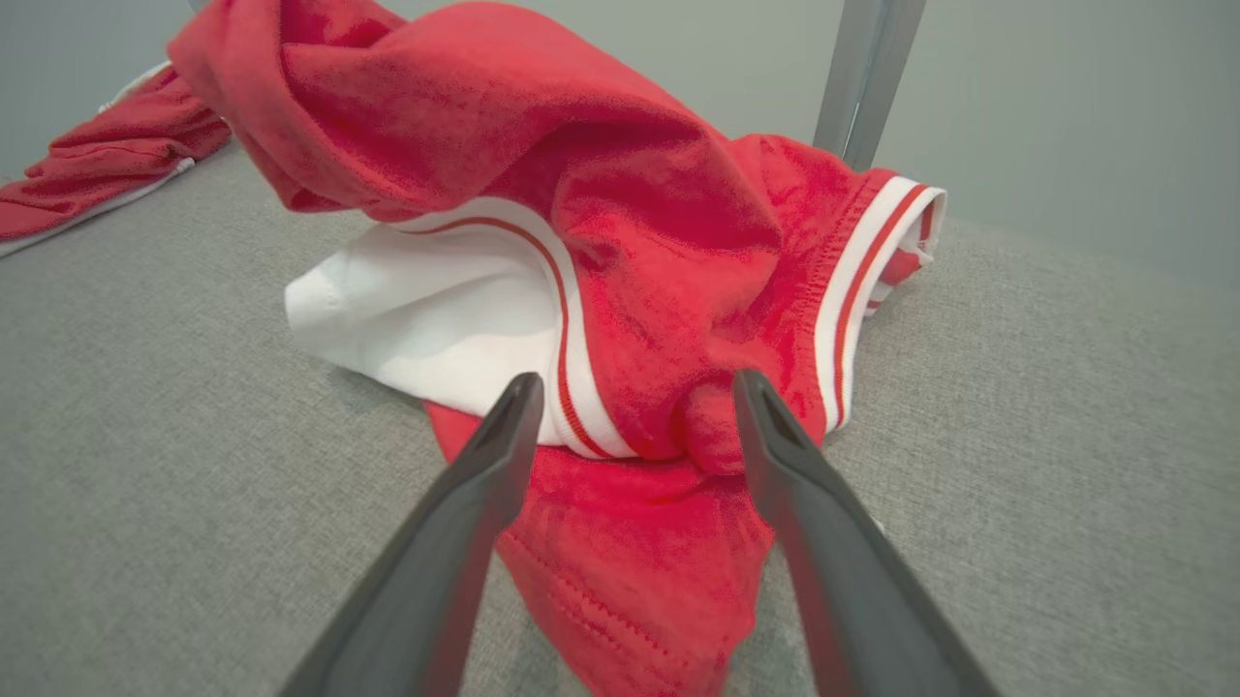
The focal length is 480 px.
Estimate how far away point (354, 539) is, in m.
0.14
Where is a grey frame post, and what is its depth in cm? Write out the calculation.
Pixel: (884, 35)
Endpoints: (831, 67), (897, 87)
Span in the image = √((897 - 831)² + (87 - 67)²) = 69 px
True span ≈ 6.7 cm
Distance from the camera = focal length × true span / span in the image = 480 × 6.7 / 69 = 46.6 cm
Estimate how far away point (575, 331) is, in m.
0.13
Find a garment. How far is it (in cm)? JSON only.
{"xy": [613, 250], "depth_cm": 12.9}
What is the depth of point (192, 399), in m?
0.18
